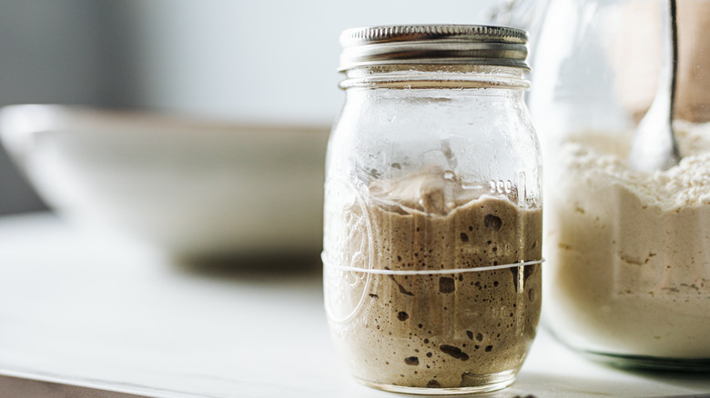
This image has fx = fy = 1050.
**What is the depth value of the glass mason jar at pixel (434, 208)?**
379 millimetres.

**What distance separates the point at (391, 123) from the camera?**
402 millimetres.

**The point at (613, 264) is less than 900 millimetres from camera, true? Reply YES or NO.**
YES.

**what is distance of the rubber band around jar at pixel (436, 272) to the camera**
378 millimetres.

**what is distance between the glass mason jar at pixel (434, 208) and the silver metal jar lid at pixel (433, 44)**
59 millimetres.

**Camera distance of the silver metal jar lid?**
380 millimetres.

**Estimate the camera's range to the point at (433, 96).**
403 millimetres.

